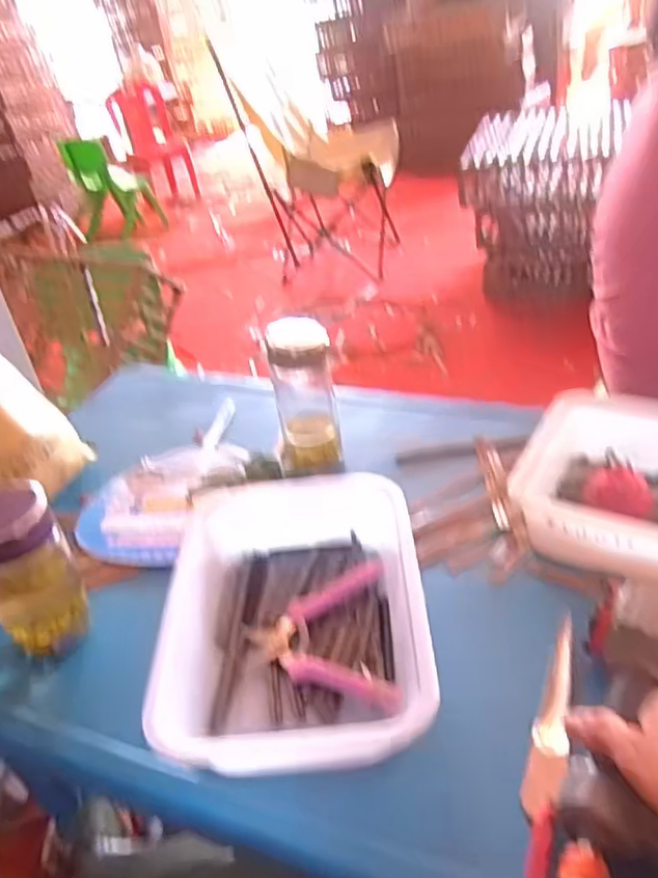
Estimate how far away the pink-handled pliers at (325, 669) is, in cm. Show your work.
Edges: (377, 558), (378, 710)
Physical size across the line of sight ≈ 13.1 cm
Size in the image = sqrt((378 - 377)^2 + (710 - 558)^2) = 152 px
Focal length ≈ 660 px
Distance from the camera = focal length * physical size / size in the image = 660 * 13.1 / 152 = 56.9 cm
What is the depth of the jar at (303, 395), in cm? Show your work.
Edges: (293, 316), (312, 475)
Physical size across the line of sight ≈ 18.1 cm
Size in the image = sqrt((312 - 293)^2 + (475 - 316)^2) = 160 px
Distance from the camera = focal length * physical size / size in the image = 660 * 18.1 / 160 = 74.7 cm
